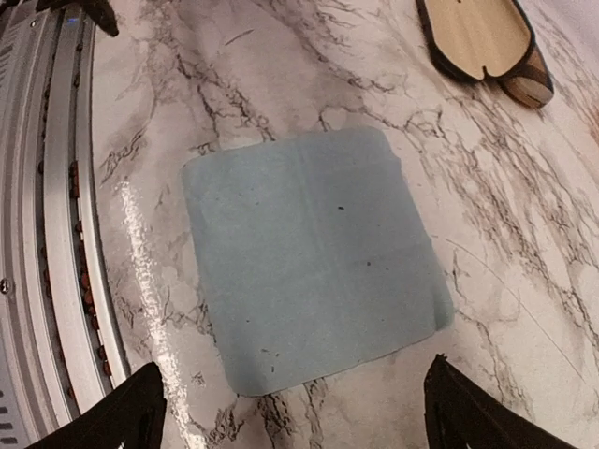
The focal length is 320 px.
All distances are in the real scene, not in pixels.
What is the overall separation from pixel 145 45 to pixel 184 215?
15.6 cm

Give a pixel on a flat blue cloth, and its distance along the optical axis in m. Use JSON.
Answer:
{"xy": [314, 270], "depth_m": 0.174}

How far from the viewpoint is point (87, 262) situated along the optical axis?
0.537 ft

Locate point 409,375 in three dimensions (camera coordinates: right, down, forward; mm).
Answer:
(66, 86, 160)

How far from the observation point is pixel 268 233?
0.583ft

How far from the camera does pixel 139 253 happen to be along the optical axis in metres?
0.166

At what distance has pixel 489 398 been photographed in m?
0.065

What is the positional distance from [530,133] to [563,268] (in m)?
0.125

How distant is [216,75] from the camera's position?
0.210 metres

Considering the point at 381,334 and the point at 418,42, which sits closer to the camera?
the point at 381,334

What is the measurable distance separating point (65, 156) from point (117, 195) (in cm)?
6.0

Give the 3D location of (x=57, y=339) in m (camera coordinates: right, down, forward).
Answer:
(-0.142, 0.070, 0.151)

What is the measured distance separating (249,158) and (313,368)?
0.125m

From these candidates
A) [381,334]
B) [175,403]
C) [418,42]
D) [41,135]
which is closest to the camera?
[175,403]

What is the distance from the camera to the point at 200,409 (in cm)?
14.4

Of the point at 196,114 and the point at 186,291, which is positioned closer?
the point at 186,291

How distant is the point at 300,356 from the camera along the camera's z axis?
0.519 feet

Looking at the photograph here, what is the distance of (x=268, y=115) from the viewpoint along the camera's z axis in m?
0.203
